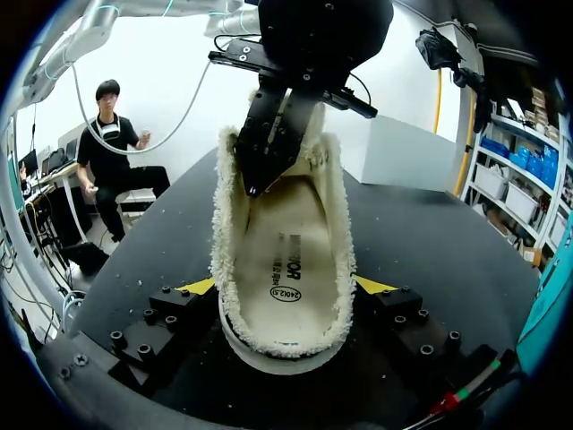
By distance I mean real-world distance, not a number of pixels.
### Tell me how far it is between point 190,235 and point 372,154.
approximately 32.7 centimetres

### Tell me how far it is between point 292,313 and point 269,341.
approximately 2.1 centimetres

### Tell me how far it is between point 258,150 and point 264,88.
approximately 4.8 centimetres

### Does point 264,88 fall at a range of less than 7 centimetres from the camera? Return a boolean.
false

### Please determine whether point 269,341 is closer to the camera than point 258,150. Return a boolean.
true

